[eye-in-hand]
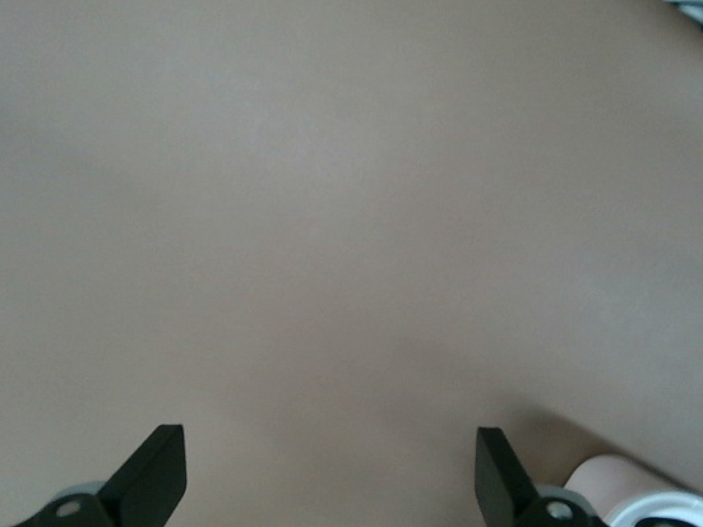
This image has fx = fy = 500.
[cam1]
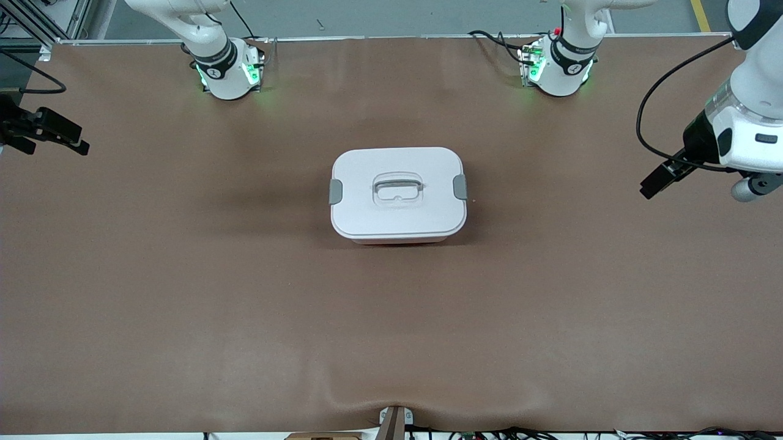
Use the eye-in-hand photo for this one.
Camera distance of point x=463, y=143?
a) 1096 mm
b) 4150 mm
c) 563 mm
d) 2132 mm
c
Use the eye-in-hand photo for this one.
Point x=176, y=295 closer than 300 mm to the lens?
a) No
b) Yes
a
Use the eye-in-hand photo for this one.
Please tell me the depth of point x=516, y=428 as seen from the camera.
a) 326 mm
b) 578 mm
b
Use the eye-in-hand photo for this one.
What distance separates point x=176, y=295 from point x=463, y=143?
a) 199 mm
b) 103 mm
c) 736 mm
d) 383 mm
d
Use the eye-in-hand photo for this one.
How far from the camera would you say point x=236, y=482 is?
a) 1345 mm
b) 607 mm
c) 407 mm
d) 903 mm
b
